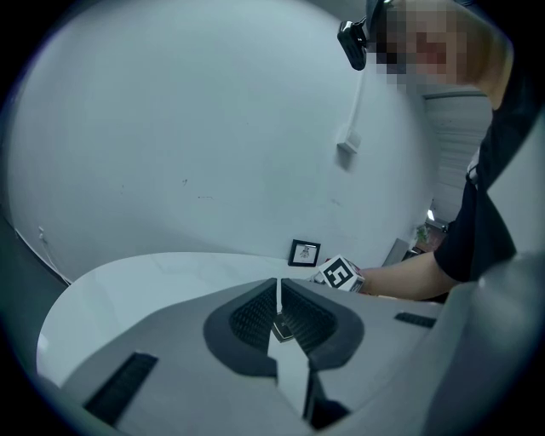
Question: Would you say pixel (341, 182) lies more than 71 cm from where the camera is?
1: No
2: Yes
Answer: 1

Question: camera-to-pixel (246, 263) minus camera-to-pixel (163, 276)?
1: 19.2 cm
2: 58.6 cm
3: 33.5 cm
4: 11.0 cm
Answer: 1

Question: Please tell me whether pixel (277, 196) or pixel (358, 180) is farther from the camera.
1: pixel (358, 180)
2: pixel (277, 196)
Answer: 1

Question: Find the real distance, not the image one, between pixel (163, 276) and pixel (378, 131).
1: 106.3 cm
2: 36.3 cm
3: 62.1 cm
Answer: 1

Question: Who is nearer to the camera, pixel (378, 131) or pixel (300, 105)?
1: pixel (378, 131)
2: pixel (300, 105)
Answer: 2

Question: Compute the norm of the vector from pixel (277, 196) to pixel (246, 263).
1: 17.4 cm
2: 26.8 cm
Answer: 2

